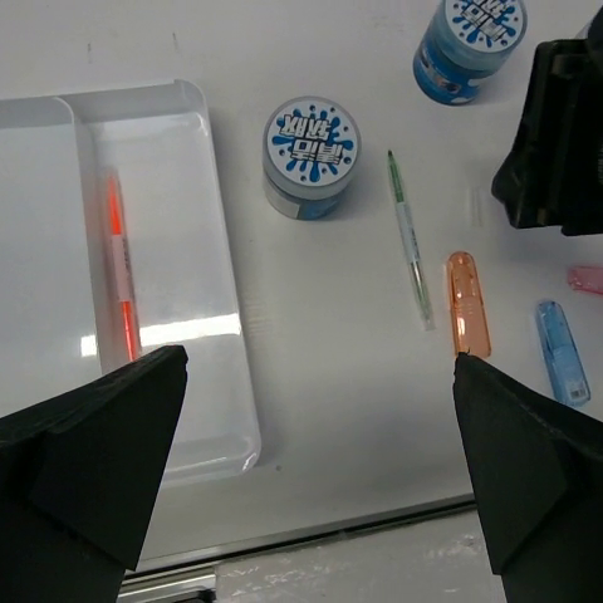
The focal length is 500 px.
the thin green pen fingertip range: 26.0 cm
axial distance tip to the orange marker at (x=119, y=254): 16.7 cm
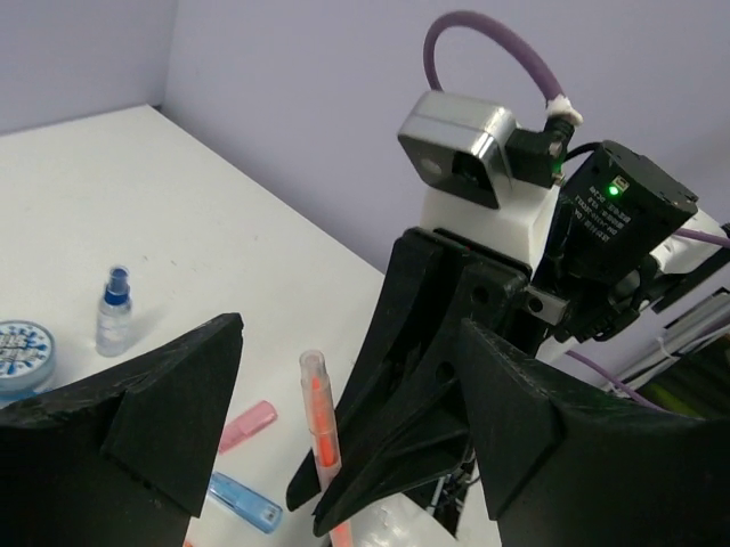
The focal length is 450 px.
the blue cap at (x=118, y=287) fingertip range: 36.8 cm
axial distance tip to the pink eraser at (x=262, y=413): 12.6 cm
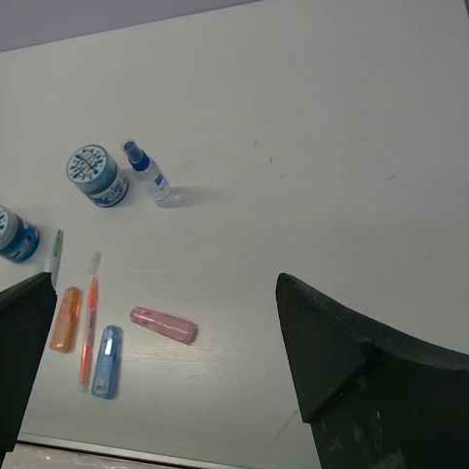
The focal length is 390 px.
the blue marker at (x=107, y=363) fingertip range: 35.4 cm
